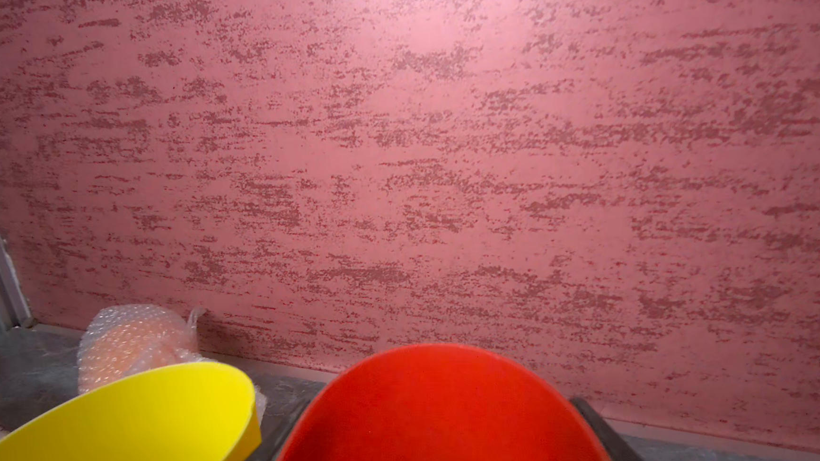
how far is the bubble wrap at pixel (136, 337) off the gripper centerline, left or right (centimetres)? No need to be exact.
left 29
What is the projected distance from the fingertips to the yellow container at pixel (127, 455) along the approach direction (centimetres)? No need to be exact. Number only.
2
How far across, left or right, is the yellow container from the jaws (centimetres)? No need to be exact.
left 13
